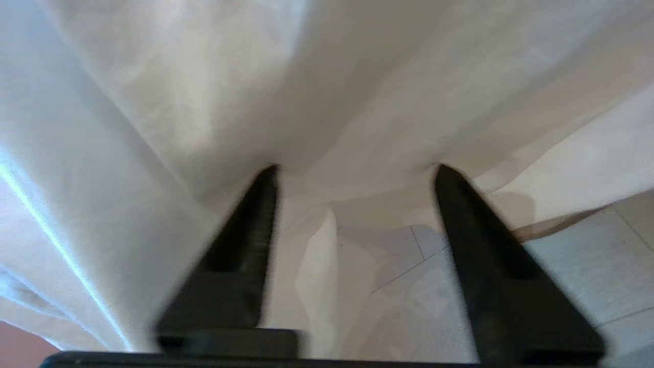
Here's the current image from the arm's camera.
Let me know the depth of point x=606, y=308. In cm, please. roughly 42.8 cm
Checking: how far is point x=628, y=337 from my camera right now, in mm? roughly 407 mm
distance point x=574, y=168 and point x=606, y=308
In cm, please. roughly 34.9 cm
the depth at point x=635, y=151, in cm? roughly 19.0 cm
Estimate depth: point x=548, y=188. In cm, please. roughly 21.5 cm
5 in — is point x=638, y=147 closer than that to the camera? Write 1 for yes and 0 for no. 0
